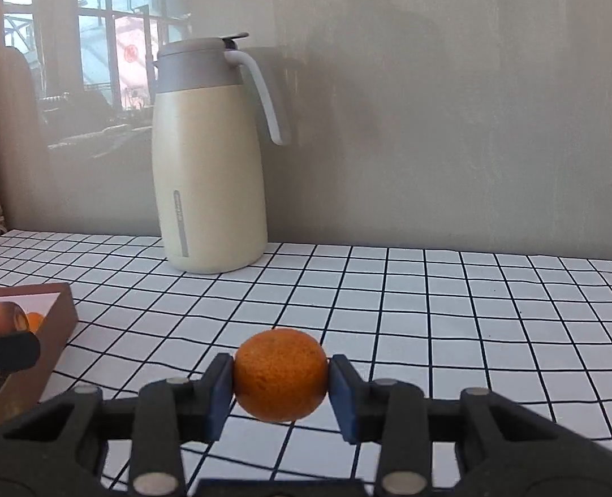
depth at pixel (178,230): 0.468 meters
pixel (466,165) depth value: 0.507 meters
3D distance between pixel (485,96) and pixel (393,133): 0.129 meters
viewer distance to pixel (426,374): 0.312 meters
